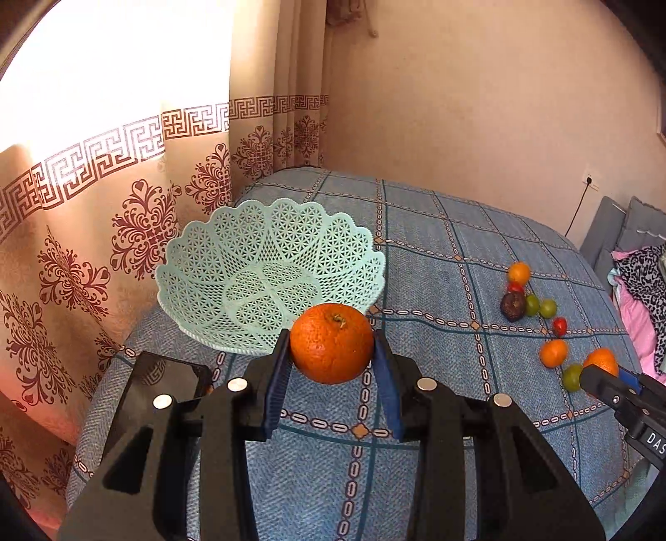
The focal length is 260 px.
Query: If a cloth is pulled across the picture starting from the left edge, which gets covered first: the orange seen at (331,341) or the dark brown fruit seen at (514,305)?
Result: The orange
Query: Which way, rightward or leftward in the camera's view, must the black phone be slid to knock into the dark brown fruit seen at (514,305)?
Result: Rightward
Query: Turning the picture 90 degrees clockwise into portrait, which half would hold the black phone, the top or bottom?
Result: Top
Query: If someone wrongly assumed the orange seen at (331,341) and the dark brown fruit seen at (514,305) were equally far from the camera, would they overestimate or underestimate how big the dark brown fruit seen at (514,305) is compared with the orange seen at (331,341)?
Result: Underestimate
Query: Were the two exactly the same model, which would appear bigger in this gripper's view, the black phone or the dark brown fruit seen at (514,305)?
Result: The black phone
